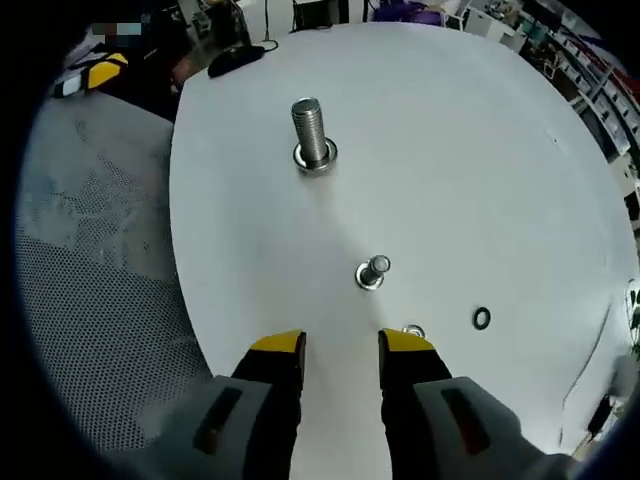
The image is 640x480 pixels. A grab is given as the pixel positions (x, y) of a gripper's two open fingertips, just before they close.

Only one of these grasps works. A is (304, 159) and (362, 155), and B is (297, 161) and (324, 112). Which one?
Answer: B

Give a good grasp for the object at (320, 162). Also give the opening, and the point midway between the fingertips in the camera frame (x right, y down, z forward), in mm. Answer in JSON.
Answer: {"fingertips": [[291, 143], [330, 127]], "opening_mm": 32, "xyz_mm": [-16, -78, 144]}

